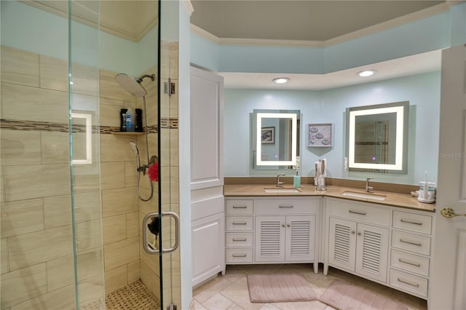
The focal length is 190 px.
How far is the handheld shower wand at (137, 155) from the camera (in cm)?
158.4
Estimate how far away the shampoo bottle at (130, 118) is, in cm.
158.8
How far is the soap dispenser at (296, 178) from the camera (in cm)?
253.7
